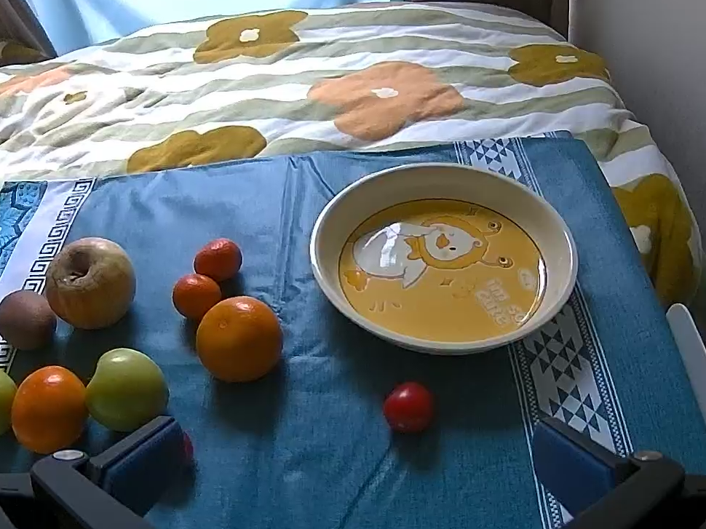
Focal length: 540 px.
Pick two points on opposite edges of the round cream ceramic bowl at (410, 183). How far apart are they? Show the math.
Real span ≈ 20.0 cm
Edge pixels: (310, 258), (576, 258)
Span in pixels = 576 − 310 = 266 px
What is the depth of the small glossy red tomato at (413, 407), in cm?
32.8
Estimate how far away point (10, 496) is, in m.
0.074
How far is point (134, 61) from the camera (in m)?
1.202
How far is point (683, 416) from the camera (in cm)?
31.3
